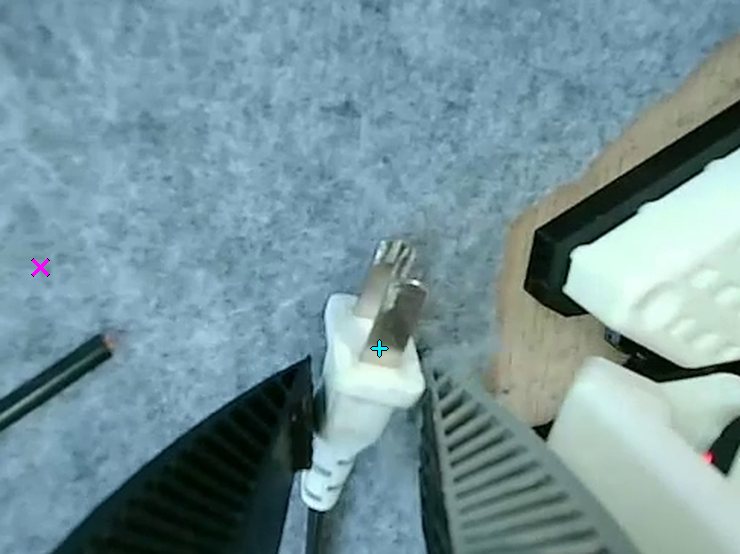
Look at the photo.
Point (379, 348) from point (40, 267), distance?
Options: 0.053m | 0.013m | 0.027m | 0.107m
0.053m
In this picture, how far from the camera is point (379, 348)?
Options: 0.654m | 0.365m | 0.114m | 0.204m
0.114m
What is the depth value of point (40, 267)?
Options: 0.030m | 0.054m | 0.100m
0.100m
